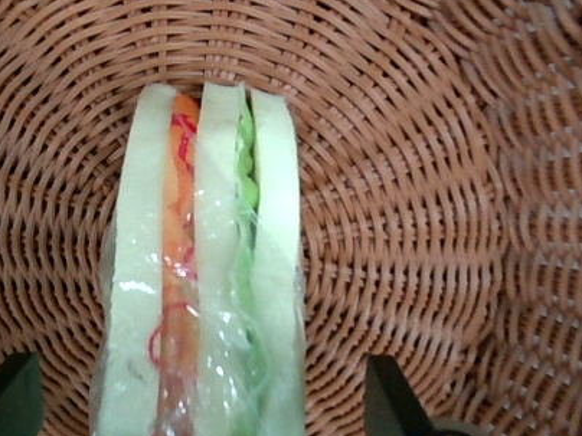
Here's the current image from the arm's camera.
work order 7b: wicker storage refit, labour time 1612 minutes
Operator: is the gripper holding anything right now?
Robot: no, nothing
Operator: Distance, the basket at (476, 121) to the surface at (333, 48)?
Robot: 55 millimeters
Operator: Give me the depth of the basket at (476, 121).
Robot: 196 millimeters
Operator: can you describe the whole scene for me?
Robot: the view looks down into a brown woven wicker basket. a layered sandwich with pale bread and orange and green fillings lies inside, wrapped in clear plastic. two dark gripper fingertips poke in along the bottom of the frame.
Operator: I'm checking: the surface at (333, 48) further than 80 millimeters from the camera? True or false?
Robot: true
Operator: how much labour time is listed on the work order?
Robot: 1612 minutes
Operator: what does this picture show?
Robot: a toy-looking sandwich in clear plastic wrap lies on brown wicker, with dark gripper fingers at the bottom edge.
